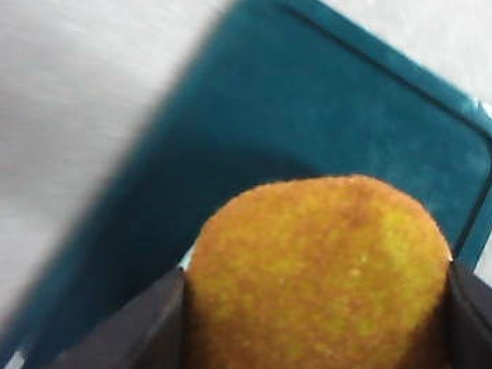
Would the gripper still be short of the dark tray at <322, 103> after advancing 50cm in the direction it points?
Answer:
no
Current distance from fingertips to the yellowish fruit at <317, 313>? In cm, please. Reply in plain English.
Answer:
The gap between the jaw tips and the yellowish fruit at <317, 313> is about 2.0cm.
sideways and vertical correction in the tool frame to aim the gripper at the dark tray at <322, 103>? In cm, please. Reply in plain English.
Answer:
In the gripper's own frame, pointing the fingers straight at the dark tray at <322, 103> calls for a shift of 0.1cm right and 2.5cm down.
